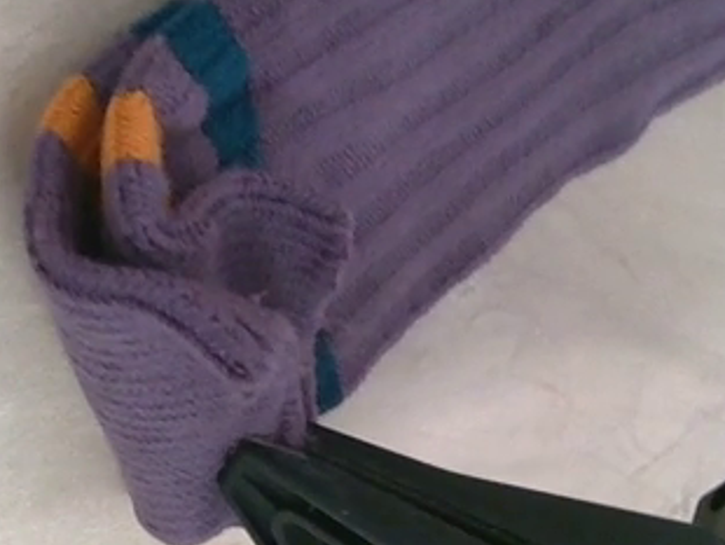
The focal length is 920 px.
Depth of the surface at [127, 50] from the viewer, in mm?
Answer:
126 millimetres
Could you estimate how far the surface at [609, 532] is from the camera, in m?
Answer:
0.147 metres
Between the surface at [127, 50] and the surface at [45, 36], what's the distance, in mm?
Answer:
11 millimetres
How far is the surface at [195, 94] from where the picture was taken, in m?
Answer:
0.131 metres
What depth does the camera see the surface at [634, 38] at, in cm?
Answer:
22.8 centimetres
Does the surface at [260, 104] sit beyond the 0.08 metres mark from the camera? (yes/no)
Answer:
yes
